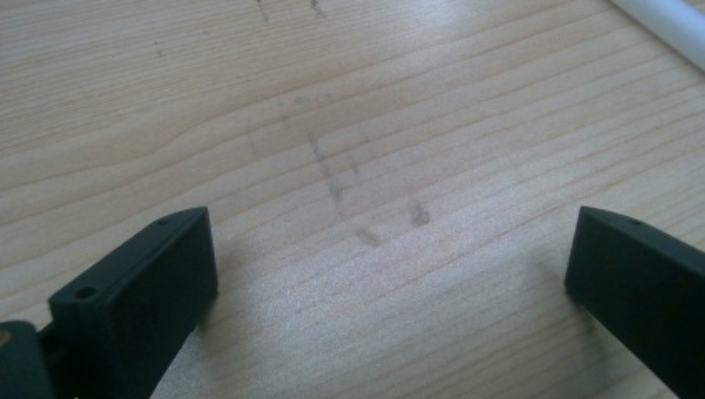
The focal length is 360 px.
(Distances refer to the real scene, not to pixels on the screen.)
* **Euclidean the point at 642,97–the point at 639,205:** 1.8 in
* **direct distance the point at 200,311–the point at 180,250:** 0.7 in
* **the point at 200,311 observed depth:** 3.1 in
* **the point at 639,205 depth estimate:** 4.3 in
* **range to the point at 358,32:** 5.6 in
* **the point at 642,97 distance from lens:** 5.0 in
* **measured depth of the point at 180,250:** 2.8 in
